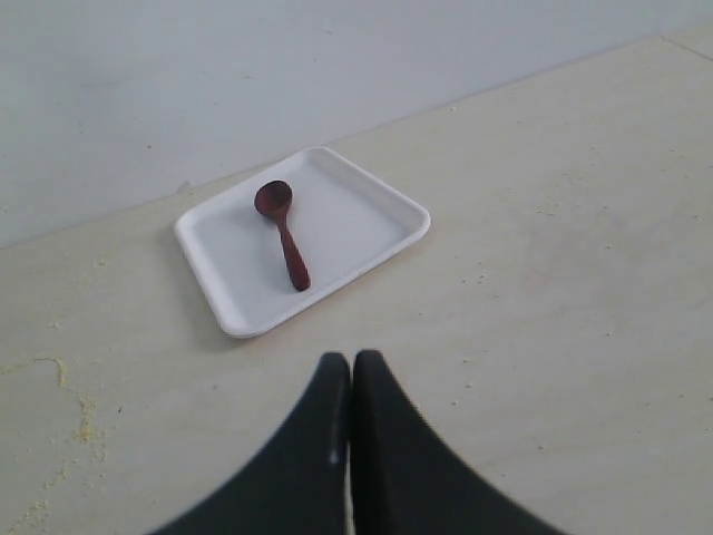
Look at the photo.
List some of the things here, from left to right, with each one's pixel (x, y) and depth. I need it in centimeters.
- brown wooden spoon: [273, 201], 57.5 cm
- white plastic tray: [345, 222], 52.2 cm

